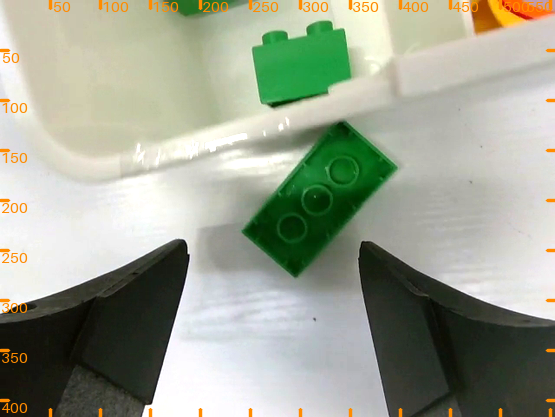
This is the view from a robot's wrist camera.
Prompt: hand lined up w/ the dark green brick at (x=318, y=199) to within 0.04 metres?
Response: Yes

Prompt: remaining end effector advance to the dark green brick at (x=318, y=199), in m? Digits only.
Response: 0.011

